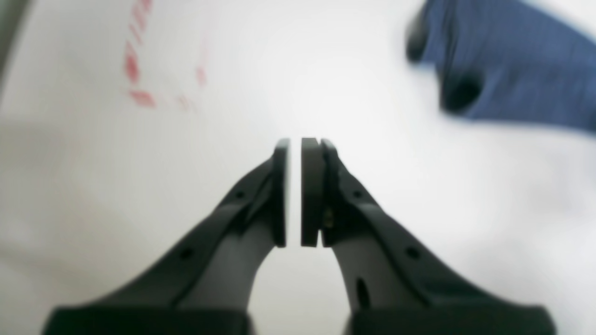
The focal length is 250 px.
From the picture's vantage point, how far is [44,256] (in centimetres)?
25.7

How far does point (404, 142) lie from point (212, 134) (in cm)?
22.5

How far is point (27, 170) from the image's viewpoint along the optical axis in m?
0.269

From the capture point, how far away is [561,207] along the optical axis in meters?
0.291

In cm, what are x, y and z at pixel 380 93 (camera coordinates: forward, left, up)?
(30.7, -9.4, 9.4)

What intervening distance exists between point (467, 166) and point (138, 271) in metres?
0.382

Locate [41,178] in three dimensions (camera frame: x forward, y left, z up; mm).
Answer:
(269, 283, -9)

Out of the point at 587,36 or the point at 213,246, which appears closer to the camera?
the point at 213,246

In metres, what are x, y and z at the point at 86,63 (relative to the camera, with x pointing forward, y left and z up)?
(0.297, 0.257, 0.126)

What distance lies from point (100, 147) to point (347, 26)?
12.82 inches

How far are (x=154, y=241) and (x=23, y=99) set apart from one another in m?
0.228

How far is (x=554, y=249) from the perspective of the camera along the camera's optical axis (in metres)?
0.283

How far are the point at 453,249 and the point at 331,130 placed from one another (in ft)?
0.628

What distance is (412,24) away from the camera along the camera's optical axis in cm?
32.4

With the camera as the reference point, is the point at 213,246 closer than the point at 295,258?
Yes

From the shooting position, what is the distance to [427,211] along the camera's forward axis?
0.287 metres

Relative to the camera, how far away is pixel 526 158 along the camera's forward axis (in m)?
0.301

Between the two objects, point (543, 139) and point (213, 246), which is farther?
point (543, 139)

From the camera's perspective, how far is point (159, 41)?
0.306m

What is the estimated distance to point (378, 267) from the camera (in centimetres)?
6.5

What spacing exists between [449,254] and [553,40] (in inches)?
12.60
